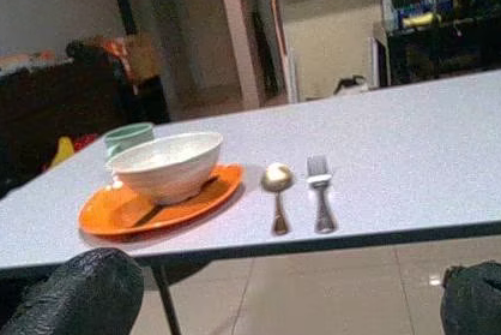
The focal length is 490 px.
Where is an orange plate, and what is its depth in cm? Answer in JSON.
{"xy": [103, 211], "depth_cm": 61.6}
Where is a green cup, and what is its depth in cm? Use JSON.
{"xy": [130, 138], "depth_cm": 73.0}
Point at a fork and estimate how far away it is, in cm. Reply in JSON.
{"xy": [320, 186], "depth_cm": 57.3}
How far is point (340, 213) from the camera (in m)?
0.507
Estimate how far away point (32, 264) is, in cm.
54.9
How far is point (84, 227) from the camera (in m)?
0.580
